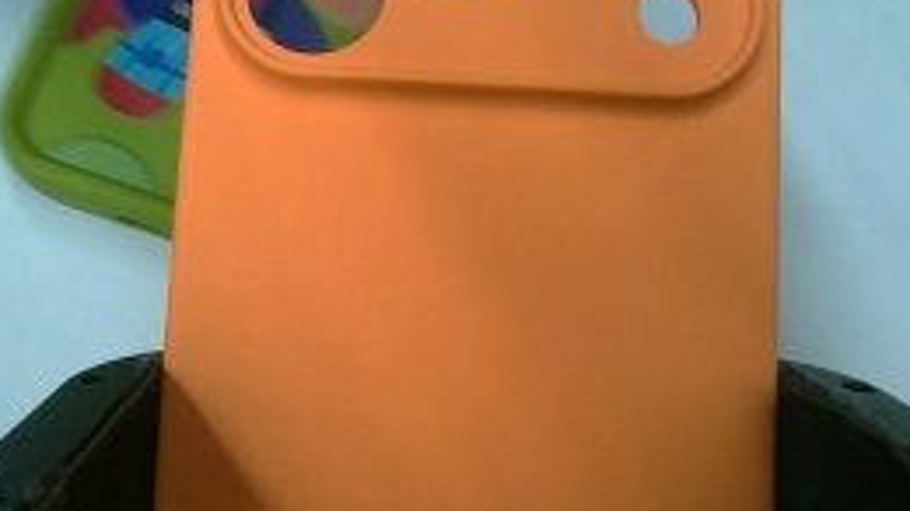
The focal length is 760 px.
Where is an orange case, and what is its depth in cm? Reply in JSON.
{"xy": [470, 386], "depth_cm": 8.1}
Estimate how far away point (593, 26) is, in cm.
8.2
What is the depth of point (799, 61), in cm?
17.7
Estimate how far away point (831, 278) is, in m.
0.168
